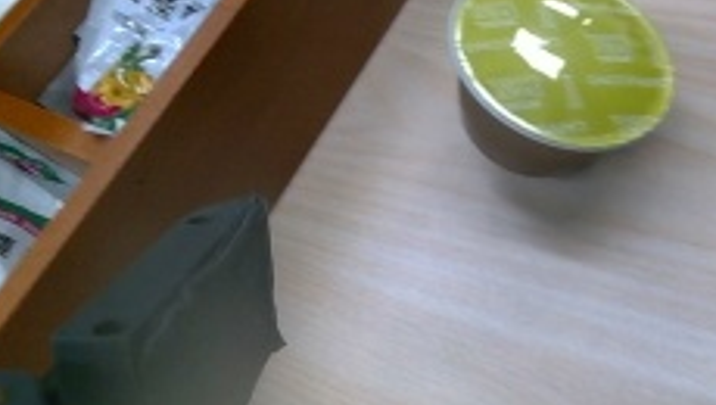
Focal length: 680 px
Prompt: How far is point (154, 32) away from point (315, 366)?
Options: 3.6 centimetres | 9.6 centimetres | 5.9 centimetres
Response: 9.6 centimetres

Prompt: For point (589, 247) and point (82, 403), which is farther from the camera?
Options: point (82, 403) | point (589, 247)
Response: point (589, 247)

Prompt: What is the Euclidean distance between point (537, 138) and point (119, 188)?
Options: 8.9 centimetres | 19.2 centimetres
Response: 8.9 centimetres

